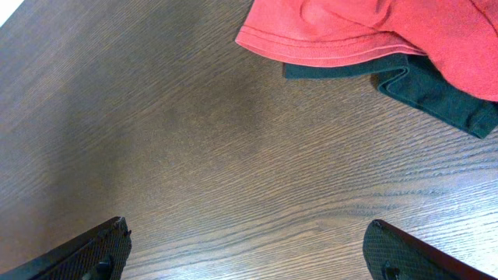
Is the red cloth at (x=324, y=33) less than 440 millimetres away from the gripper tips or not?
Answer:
yep
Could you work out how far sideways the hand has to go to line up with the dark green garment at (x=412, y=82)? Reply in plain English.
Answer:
Roughly 123 millimetres to the right for the dark green garment at (x=412, y=82).
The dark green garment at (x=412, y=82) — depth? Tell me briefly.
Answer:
187 millimetres from the camera.
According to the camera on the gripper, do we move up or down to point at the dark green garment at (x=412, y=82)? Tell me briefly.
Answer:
Up, toward the dark green garment at (x=412, y=82).
